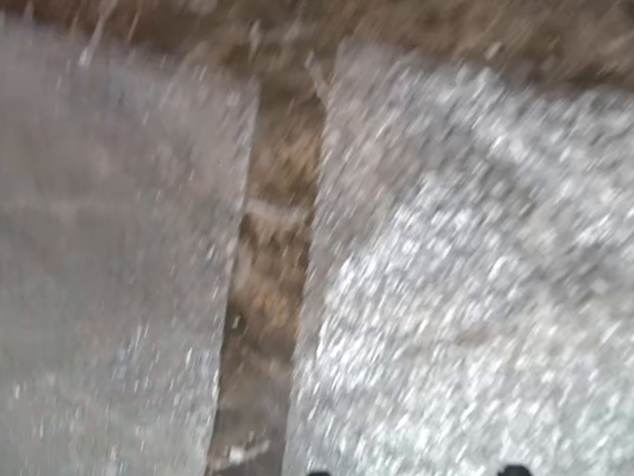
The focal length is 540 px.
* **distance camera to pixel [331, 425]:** 275mm.
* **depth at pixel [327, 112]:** 240mm.
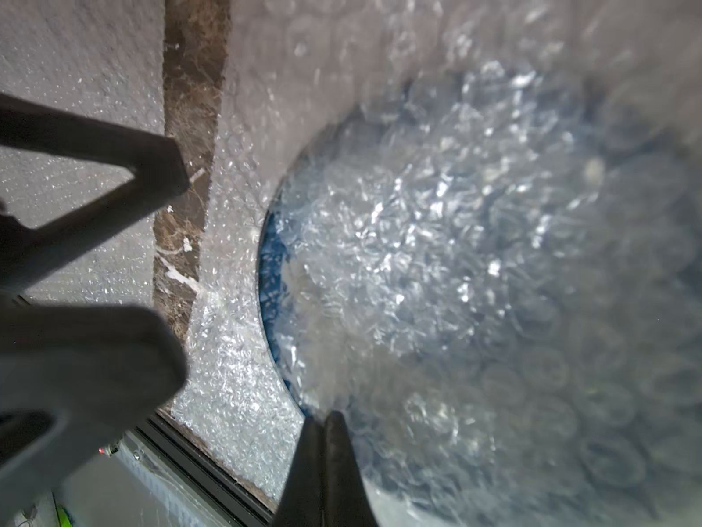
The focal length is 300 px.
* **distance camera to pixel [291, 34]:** 128mm.
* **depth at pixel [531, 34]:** 99mm.
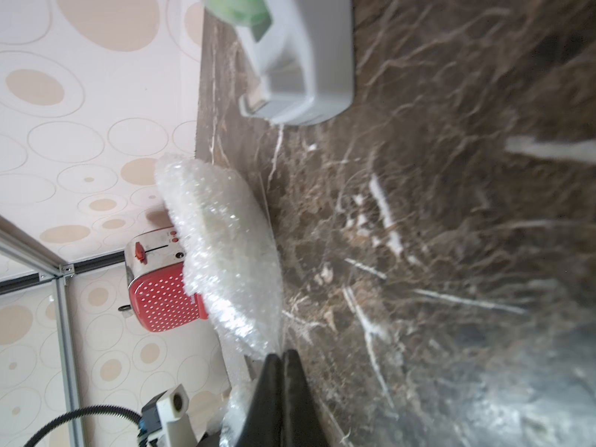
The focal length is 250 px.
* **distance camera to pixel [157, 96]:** 411mm.
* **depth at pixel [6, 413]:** 626mm.
